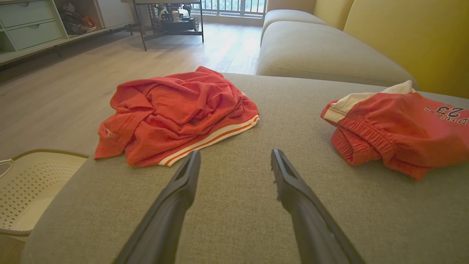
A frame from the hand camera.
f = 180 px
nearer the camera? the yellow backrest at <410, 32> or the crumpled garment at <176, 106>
crumpled garment
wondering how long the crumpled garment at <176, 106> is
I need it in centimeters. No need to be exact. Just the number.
23
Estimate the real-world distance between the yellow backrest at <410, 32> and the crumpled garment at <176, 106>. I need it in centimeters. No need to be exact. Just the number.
94
